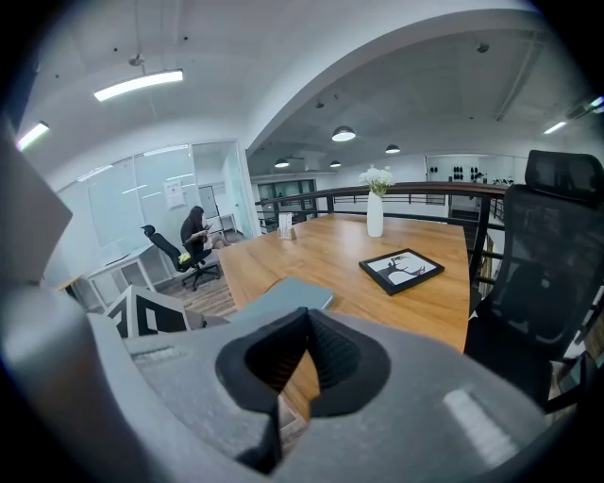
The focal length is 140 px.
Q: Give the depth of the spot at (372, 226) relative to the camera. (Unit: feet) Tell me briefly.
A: 2.0 feet.
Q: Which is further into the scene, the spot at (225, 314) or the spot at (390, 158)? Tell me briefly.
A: The farther one is the spot at (390, 158).
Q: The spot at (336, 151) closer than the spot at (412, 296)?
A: no
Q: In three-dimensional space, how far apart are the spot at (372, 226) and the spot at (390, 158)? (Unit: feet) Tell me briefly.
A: Straight line: 20.6 feet.
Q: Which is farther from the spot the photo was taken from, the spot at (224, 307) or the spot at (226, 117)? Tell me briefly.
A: My answer is the spot at (226, 117).
